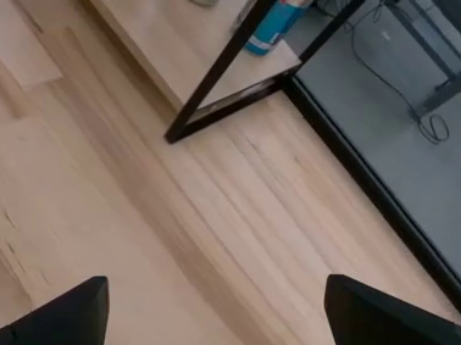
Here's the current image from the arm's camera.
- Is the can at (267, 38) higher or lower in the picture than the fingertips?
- higher
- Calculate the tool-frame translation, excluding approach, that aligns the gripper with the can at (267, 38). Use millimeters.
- right by 75 millimetres / up by 90 millimetres
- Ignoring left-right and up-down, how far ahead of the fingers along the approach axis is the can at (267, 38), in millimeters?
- 347 millimetres
